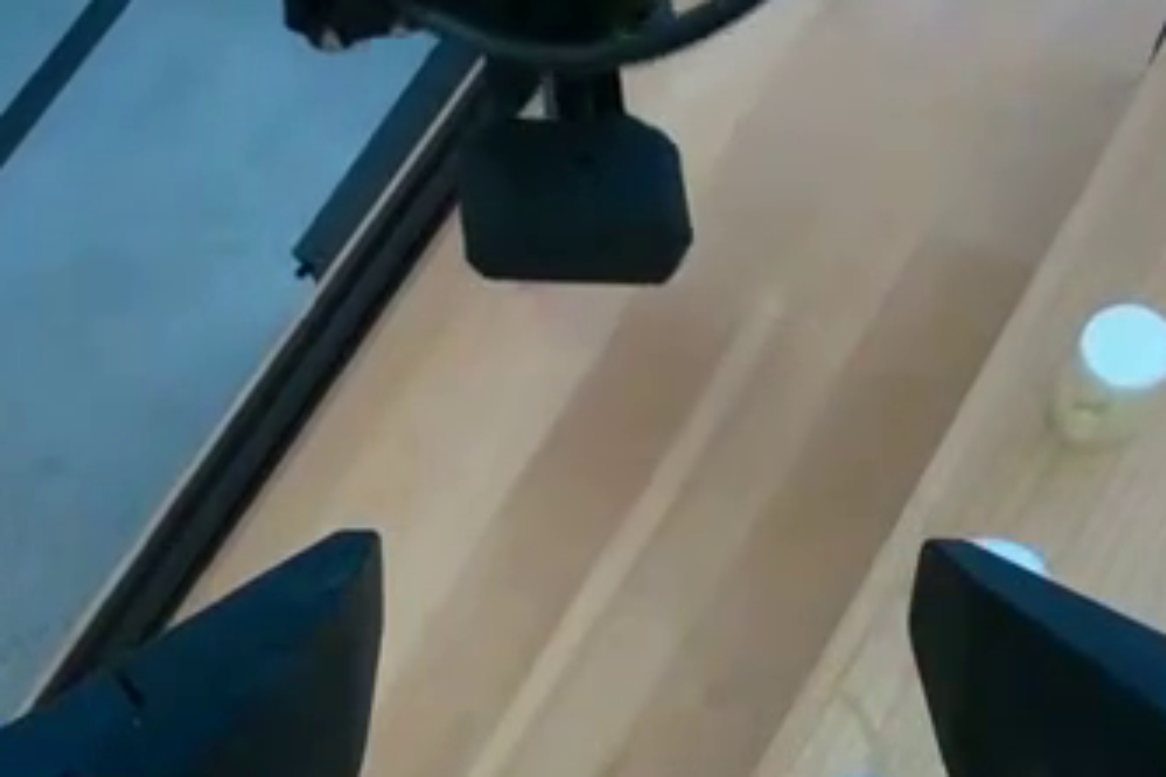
<question>Camera distance of the white bottle located at <1118, 372>, in cm? Digits only.</question>
<answer>32.9</answer>
<question>What width must the gripper clear to close on the white bottle located at <1118, 372>, in cm? Digits only.</question>
<answer>2.5</answer>
